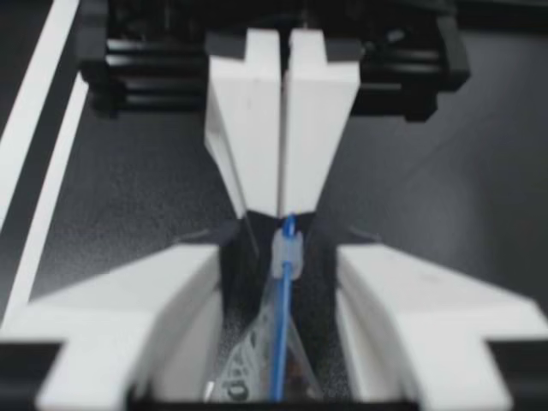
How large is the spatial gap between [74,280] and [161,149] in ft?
0.35

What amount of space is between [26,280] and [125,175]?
3.53 inches

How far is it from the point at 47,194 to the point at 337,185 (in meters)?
0.19

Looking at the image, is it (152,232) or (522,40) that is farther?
(522,40)

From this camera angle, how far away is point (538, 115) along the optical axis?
0.42m

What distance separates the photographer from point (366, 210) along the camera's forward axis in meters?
0.36

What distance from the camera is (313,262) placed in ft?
1.11

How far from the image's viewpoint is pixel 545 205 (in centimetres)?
37.6

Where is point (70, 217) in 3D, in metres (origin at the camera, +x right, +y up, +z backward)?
(-0.125, -0.002, -0.340)

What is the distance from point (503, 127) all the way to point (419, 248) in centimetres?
13.4

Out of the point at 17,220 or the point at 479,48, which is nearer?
the point at 17,220

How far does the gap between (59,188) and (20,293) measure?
0.07 metres

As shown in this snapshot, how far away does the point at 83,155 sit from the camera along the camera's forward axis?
36.5 cm

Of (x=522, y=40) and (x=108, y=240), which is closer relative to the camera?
(x=108, y=240)

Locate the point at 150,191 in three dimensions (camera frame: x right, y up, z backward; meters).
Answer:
(-0.079, 0.014, -0.354)

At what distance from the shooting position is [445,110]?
1.359ft

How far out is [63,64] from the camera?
0.41 meters

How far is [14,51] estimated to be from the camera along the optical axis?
410mm

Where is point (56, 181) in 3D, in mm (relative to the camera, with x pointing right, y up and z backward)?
(-138, 20, -352)

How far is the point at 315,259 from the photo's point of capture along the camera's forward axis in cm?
33.9

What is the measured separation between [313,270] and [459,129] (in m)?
0.17
